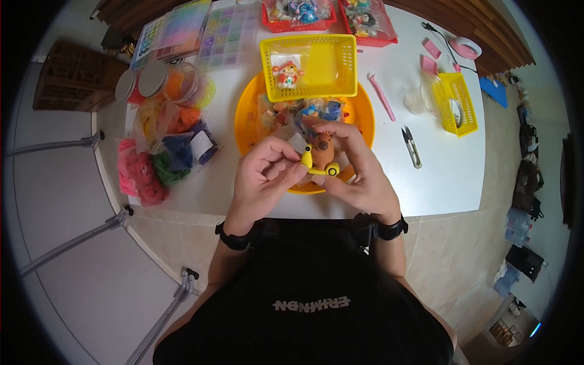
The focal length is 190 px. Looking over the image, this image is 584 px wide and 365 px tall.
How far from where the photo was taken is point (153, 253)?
1115 millimetres

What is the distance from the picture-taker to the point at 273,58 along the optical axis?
0.284 meters

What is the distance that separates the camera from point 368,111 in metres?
0.313

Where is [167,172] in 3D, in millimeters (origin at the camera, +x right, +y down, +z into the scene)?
(-274, -20, 352)

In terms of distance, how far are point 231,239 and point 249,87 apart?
0.273 metres

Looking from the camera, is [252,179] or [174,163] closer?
[252,179]

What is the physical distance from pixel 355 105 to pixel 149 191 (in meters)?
0.492

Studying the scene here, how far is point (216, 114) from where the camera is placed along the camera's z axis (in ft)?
1.201

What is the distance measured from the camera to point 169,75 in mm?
274

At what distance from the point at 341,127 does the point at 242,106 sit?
0.205 meters

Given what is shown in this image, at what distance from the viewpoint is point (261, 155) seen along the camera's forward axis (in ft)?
0.754

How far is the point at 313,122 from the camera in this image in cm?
22.7

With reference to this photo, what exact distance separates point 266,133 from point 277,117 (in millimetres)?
43

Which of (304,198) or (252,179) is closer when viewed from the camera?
(252,179)

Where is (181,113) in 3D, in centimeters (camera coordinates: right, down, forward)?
(-21.9, -13.7, 31.3)

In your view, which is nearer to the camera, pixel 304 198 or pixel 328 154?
pixel 328 154

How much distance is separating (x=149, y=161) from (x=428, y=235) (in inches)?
64.23

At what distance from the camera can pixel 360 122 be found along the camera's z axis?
354 millimetres

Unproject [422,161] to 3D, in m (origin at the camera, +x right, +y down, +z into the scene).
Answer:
(0.310, -0.045, 0.356)

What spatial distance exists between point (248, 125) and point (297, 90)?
4.80 inches

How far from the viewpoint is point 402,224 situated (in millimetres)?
259
